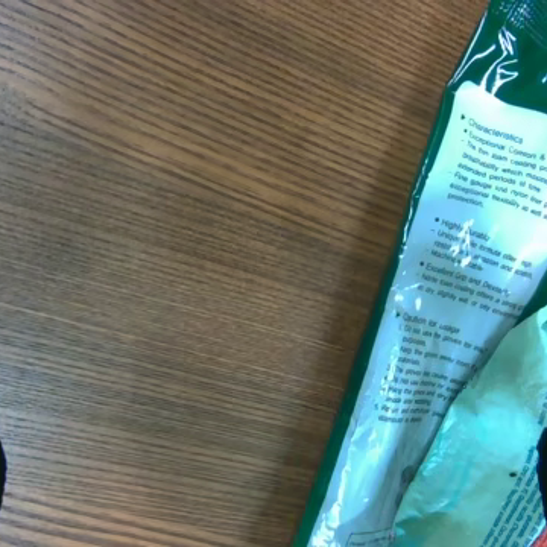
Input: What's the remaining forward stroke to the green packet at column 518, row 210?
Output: About 3.4 inches.
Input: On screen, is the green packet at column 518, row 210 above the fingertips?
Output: Yes.
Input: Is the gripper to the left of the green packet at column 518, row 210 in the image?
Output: Yes.
